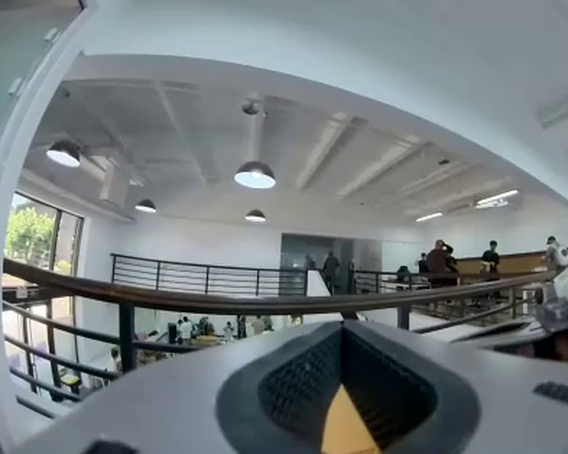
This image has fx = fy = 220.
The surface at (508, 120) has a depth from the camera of 1.45 m.
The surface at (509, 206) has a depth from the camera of 3.64 m.
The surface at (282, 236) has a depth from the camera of 6.12 m.
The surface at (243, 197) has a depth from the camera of 6.17 m.
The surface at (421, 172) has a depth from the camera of 4.34 m.
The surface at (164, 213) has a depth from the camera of 5.84 m.
